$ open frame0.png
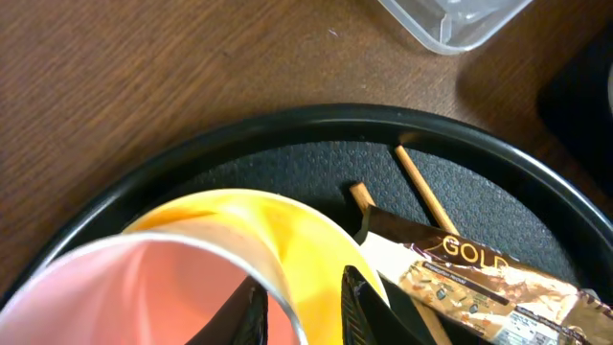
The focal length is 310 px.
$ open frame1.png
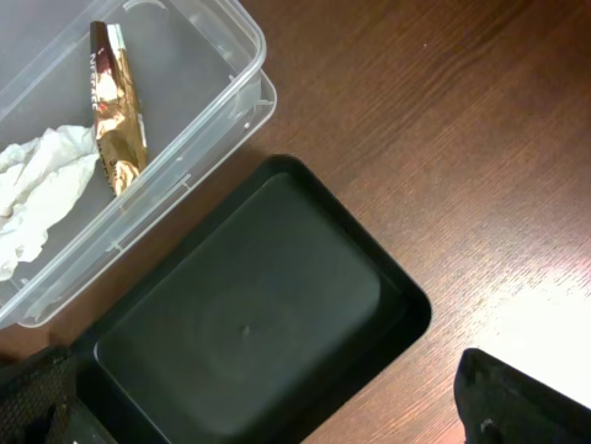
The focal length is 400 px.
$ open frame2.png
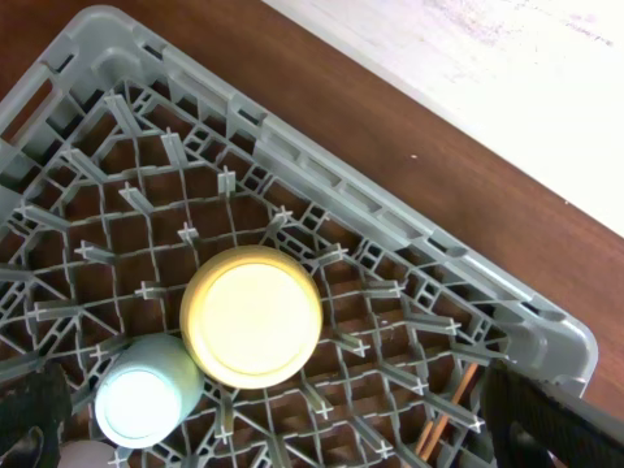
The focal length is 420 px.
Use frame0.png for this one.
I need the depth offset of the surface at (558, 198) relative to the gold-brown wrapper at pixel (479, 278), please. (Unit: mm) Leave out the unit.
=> 23
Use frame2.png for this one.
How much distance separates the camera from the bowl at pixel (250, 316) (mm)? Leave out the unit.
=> 309
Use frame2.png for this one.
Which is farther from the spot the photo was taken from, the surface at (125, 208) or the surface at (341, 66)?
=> surface at (341, 66)
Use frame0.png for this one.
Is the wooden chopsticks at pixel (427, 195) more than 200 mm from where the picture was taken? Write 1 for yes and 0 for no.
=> 0
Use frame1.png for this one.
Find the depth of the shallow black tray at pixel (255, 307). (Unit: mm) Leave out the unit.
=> 360
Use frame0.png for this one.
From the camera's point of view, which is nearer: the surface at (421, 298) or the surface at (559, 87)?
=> surface at (421, 298)
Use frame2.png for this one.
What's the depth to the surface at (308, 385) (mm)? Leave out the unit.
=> 370
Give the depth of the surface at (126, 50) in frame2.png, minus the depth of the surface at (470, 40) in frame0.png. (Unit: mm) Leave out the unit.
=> 204
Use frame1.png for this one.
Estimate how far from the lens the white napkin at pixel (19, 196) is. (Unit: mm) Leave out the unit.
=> 318
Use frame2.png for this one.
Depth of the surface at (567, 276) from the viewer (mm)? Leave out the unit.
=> 473
